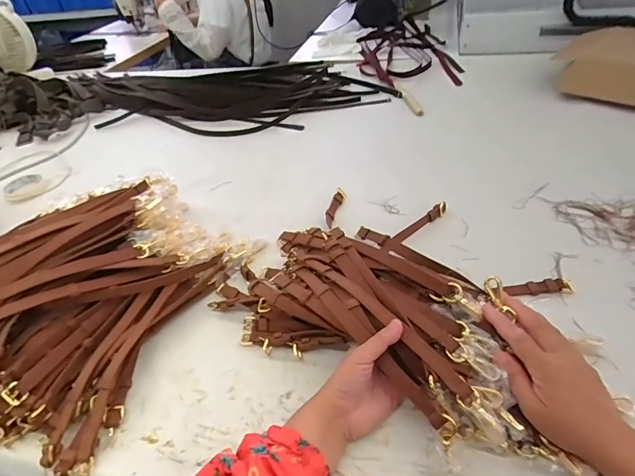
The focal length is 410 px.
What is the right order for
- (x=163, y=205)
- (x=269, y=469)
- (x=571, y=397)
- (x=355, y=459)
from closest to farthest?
(x=269, y=469)
(x=571, y=397)
(x=355, y=459)
(x=163, y=205)

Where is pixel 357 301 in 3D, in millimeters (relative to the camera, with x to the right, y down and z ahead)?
(46, 74, 481)

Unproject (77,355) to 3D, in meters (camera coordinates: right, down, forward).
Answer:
(-0.302, 0.147, 0.505)

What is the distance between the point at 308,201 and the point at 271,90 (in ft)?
1.461

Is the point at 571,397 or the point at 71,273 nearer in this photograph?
the point at 571,397

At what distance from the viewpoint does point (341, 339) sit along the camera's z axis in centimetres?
50.1

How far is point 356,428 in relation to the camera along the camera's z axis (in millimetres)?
425

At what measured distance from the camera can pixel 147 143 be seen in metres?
1.023

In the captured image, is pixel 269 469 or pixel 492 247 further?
pixel 492 247

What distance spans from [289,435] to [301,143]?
706 mm

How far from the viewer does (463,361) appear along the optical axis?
433 millimetres

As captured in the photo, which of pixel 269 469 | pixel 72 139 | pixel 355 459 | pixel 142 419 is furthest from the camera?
pixel 72 139

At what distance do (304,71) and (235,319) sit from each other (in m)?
0.823

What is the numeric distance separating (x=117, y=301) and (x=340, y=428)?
0.350m

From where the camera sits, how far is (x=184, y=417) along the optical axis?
0.470 meters

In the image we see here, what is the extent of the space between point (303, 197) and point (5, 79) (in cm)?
105.4

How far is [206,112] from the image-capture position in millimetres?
1059

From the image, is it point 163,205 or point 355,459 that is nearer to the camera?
point 355,459

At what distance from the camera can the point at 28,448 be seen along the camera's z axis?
0.462 metres

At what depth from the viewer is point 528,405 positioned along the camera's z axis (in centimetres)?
40.0

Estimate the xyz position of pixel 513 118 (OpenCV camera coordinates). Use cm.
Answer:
(33.5, -20.6, 71.2)

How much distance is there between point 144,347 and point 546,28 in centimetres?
117.1

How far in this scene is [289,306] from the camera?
51.5 cm
